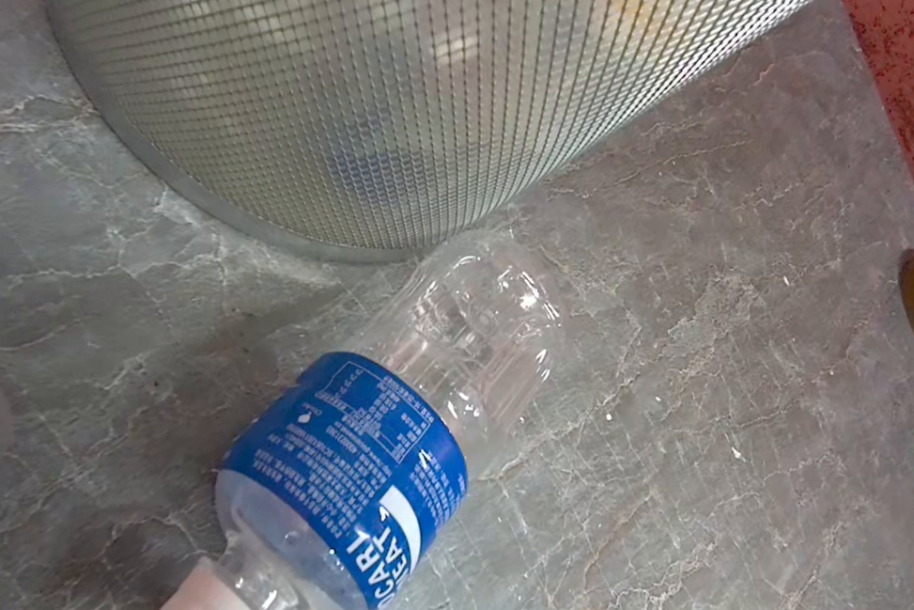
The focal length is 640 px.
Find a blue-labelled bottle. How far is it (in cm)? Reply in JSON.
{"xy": [346, 476], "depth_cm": 16.7}
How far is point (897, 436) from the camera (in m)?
0.452
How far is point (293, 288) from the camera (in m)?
0.244
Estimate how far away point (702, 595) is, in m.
0.310
